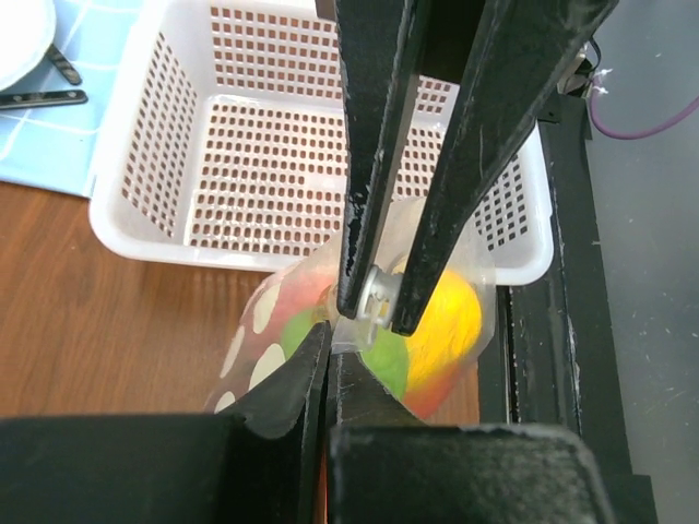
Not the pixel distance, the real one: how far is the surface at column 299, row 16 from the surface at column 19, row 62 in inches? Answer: 10.5 inches
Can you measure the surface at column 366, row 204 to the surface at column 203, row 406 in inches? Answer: 12.5 inches
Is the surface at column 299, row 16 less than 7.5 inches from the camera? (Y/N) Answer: N
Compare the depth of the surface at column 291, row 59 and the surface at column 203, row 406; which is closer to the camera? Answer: The surface at column 203, row 406
